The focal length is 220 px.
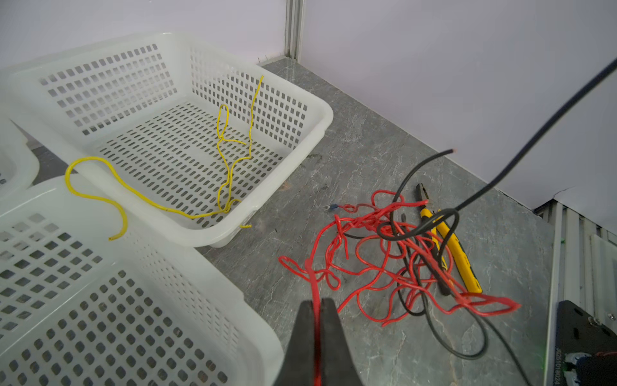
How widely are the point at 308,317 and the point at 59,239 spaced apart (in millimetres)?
271

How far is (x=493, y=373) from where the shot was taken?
254 mm

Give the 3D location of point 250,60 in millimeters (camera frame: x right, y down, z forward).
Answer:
(-168, -326, 582)

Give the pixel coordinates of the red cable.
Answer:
[384, 261]

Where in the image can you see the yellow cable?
(229, 174)

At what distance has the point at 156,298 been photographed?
0.788 ft

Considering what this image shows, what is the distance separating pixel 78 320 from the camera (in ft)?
0.720

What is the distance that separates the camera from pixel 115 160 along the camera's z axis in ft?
1.067

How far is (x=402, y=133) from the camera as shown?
1.617 ft

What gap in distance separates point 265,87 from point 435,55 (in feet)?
1.161

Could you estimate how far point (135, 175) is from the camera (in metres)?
0.318

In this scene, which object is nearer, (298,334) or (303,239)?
(298,334)

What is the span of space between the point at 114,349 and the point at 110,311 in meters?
0.036

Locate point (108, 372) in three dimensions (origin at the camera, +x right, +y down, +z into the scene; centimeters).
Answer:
(-19.1, 15.9, 20.2)

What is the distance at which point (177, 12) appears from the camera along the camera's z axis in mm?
406

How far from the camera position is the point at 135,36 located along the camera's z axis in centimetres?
34.8

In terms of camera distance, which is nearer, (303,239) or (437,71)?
(303,239)

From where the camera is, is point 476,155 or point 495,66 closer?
point 495,66

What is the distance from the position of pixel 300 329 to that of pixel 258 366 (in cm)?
11.7
